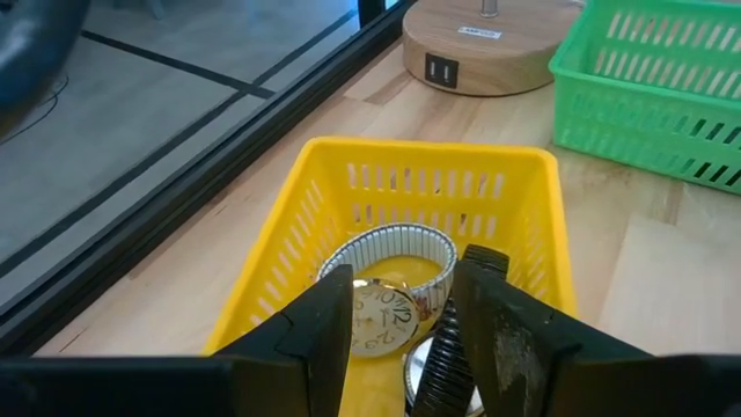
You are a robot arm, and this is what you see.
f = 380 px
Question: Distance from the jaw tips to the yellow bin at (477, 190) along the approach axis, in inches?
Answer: About 3 in, forward only.

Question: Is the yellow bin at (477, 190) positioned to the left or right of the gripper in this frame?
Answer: For the yellow bin at (477, 190), it's right.

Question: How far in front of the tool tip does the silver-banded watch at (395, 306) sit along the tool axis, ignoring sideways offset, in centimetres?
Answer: Close to 3 cm.

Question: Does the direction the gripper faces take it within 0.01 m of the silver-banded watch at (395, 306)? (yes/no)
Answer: no

